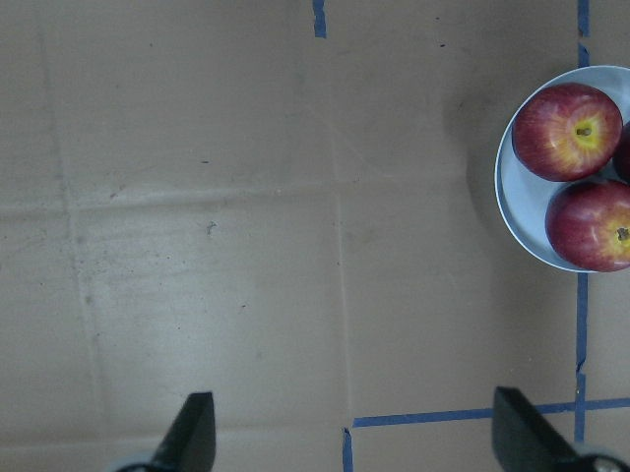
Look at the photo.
Give the depth of the plate at (524, 194) relative to the camera. Use centimeters.

Around 42.0 centimeters.

What's the lateral misalignment of the plate at (524, 194) relative to the jaws? Use centimeters.

My estimate is 17.7 centimeters to the right.

Vertical offset of the plate at (524, 194) w.r.t. gripper axis, tool frame. Use centimeters.

Offset is 6.7 centimeters up.

